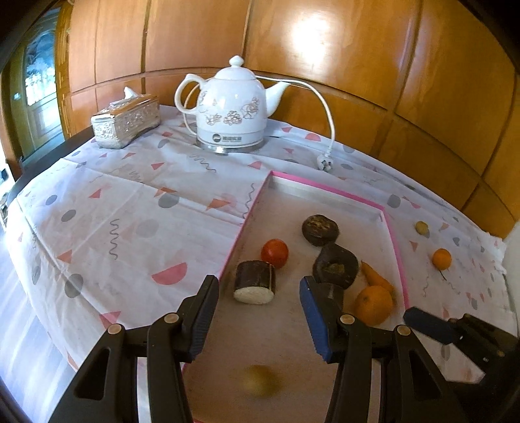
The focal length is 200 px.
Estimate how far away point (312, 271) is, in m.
0.19
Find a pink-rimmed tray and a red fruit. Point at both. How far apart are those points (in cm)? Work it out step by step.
Pink-rimmed tray: at (271, 334), depth ≈ 15.1 cm
Red fruit: at (275, 252), depth ≈ 18.3 cm
Gap in the image plane ≈ 6.7 cm
Depth gap = 18.3 - 15.1 = 3.2 cm
Distance = √(gap in the image plane² + depth gap²) = √(6.7² + 3.2²) = 7.4 cm
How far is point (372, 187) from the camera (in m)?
0.34
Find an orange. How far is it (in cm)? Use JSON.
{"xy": [372, 304], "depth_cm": 14.5}
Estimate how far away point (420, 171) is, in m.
0.39
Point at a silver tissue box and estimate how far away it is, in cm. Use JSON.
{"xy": [125, 119], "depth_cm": 33.7}
